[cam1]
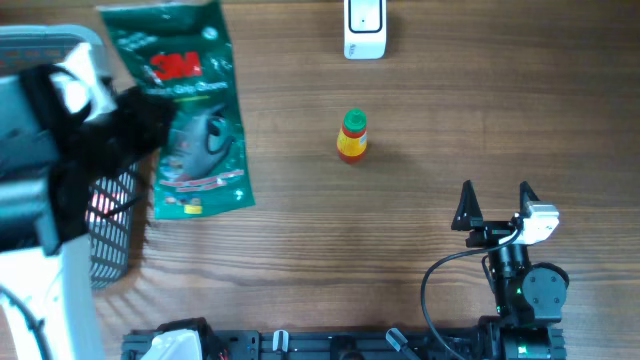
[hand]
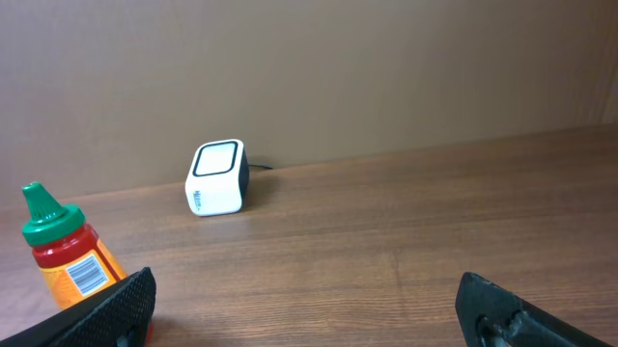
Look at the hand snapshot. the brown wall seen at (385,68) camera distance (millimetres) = 555
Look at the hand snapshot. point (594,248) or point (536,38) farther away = point (536,38)
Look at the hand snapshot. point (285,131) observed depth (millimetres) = 614
